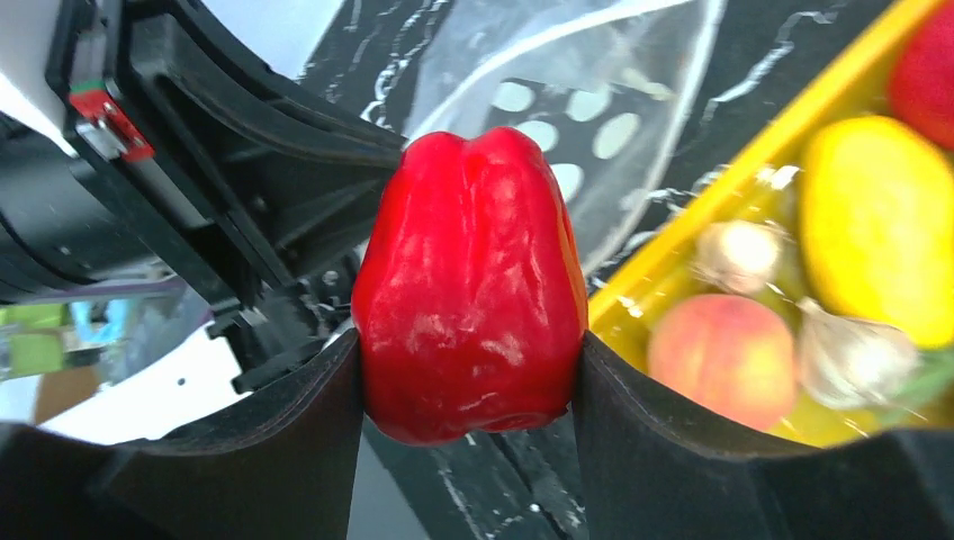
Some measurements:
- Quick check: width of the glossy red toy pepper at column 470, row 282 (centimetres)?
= 6.0
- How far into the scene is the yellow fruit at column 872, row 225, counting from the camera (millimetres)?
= 234
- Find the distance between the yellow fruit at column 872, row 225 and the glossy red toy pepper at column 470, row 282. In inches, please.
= 8.9
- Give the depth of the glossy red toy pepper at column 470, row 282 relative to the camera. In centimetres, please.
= 12.0
